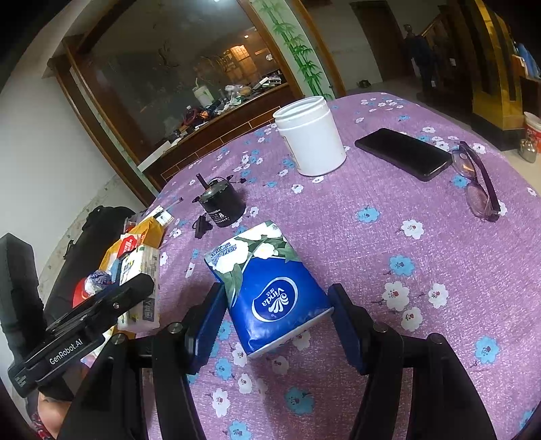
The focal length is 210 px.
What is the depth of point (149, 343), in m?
0.067
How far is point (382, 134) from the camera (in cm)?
29.6
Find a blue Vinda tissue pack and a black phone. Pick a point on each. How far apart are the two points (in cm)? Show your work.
Blue Vinda tissue pack: pixel (275, 298), depth ~ 10.2 cm
Black phone: pixel (421, 159), depth ~ 21.3 cm
Gap across the image ~ 23.3 cm
Depth gap = 21.3 - 10.2 = 11.1 cm
Distance = sqrt(gap across the image**2 + depth gap**2) = sqrt(23.3**2 + 11.1**2) = 25.8 cm
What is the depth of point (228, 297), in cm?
10.8
